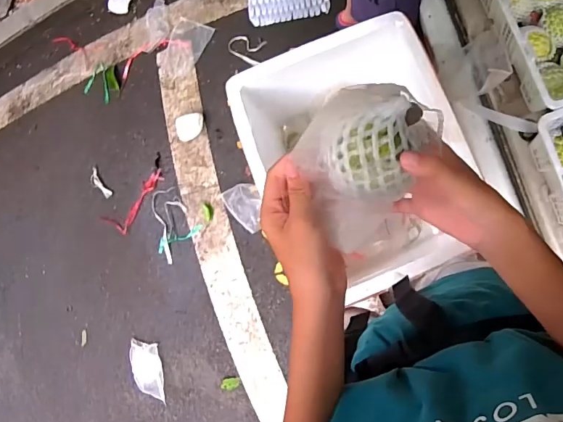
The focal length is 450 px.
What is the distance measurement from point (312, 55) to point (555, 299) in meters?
0.648

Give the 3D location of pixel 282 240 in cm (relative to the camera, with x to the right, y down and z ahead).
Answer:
(0.1, 2.3, 35.9)

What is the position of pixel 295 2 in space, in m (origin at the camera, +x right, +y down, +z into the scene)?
(0.012, -0.707, 1.424)

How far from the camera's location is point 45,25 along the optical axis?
168.2 cm

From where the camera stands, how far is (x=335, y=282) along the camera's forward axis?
14.11 inches

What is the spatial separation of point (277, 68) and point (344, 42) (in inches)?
5.52

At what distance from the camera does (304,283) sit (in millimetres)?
352

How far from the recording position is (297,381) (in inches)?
14.02

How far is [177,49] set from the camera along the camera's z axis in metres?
1.508

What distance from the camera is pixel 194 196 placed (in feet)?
4.830

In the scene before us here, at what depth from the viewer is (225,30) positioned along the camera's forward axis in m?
1.482

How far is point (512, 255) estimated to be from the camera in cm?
33.6

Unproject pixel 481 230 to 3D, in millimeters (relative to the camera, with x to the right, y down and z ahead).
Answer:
(164, 18, 342)

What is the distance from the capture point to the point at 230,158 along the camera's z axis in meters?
1.461

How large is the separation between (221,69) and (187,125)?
0.220 meters
